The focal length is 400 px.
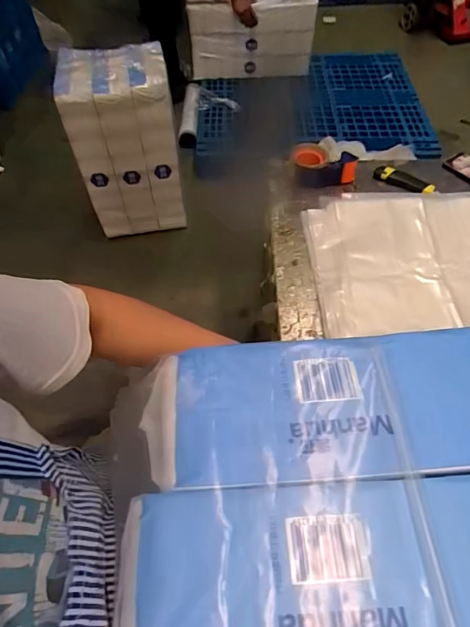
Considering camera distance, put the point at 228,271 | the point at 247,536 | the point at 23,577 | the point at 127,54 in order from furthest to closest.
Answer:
the point at 228,271 → the point at 127,54 → the point at 247,536 → the point at 23,577

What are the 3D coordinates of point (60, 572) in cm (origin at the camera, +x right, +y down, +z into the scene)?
(-12.0, 17.8, 27.7)

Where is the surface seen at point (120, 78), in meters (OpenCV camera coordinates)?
(-0.392, -0.802, 1.376)

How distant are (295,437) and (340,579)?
102mm

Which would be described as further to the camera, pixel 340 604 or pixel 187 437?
pixel 187 437

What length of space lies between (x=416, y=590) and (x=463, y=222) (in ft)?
2.626

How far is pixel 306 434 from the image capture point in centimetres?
33.8

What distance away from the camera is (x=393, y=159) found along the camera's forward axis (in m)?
1.068

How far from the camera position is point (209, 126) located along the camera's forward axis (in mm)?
2440

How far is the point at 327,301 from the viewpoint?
782mm

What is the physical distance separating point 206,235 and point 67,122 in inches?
29.59

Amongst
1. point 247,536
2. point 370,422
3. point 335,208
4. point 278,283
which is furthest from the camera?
point 335,208

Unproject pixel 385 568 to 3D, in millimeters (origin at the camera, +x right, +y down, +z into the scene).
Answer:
(107, 180, 285)

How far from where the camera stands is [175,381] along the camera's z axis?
1.239ft

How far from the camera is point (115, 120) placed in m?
1.448

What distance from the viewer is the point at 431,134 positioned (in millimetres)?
2166

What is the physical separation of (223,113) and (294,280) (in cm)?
191.0

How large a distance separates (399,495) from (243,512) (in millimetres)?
122

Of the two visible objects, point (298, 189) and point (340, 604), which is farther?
point (298, 189)

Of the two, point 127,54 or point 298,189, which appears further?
point 127,54

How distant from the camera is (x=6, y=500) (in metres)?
0.248

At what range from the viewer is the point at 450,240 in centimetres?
85.2

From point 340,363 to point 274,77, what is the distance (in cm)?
266.6
